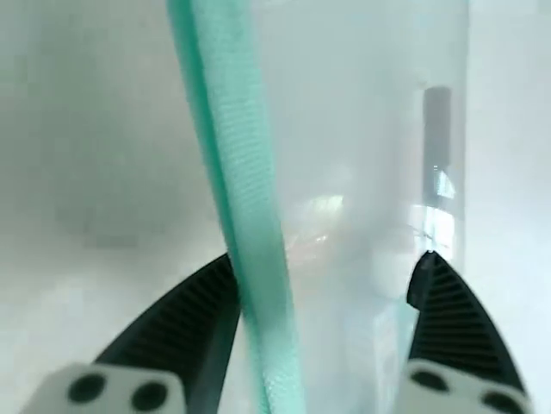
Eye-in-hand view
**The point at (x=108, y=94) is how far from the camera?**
Depth: 0.117 m.

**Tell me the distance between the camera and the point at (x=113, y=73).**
Roughly 0.117 m from the viewpoint.

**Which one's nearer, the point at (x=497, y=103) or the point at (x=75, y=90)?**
The point at (x=75, y=90) is closer to the camera.

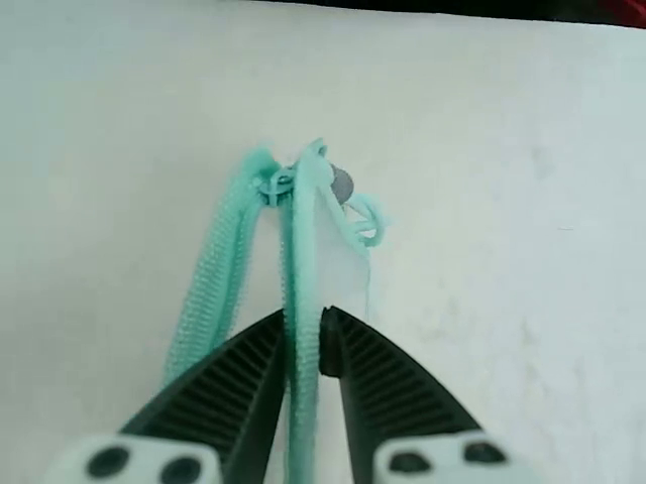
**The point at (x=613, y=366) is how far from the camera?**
Depth: 0.294 m.

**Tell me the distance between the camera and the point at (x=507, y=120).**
Roughly 0.340 m from the viewpoint.

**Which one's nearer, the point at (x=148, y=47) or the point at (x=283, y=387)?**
The point at (x=283, y=387) is closer to the camera.

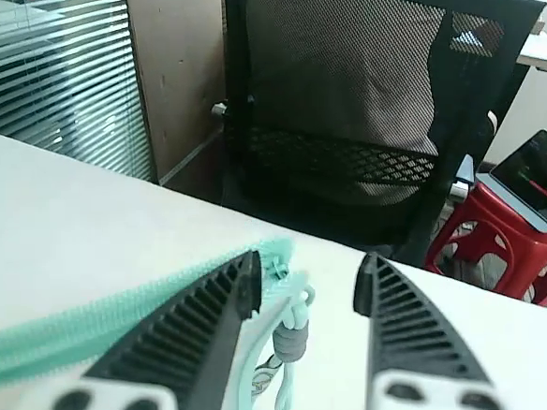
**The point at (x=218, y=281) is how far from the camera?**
Depth: 0.120 m.

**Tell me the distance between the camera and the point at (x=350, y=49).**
Roughly 0.644 m from the viewpoint.

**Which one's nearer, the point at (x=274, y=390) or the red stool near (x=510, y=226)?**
The point at (x=274, y=390) is closer to the camera.

